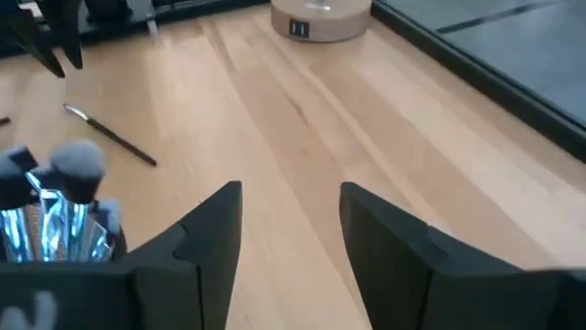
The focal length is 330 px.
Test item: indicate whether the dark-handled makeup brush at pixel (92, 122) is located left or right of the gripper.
left
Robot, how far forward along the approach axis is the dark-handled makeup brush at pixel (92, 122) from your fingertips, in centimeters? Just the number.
23.3
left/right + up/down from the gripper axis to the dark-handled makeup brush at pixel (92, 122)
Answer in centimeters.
18.8 to the left / 3.7 down
